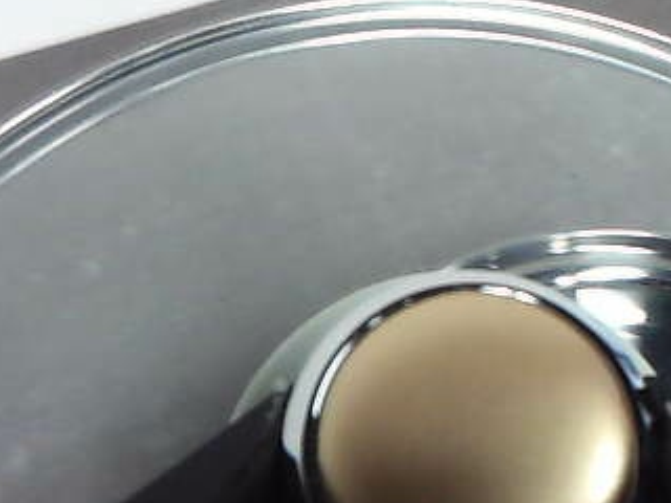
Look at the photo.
Query: Work out whether the surface at x=275, y=392 or the surface at x=472, y=24 is the more distant one.
Result: surface at x=472, y=24
Query: Distance of the surface at x=110, y=359 from the lens? Use m. Just the number.
Result: 0.541
Query: If I drew a straight line from the surface at x=472, y=24 to the surface at x=487, y=327, how long would it be? Use m. Just the number.
Result: 0.105
Query: Can you estimate how far the surface at x=110, y=359 is from the surface at x=598, y=426? Use m. Just the number.
Result: 0.462
Query: the depth at the surface at x=244, y=49? Use m. Just the number.
Result: 0.198
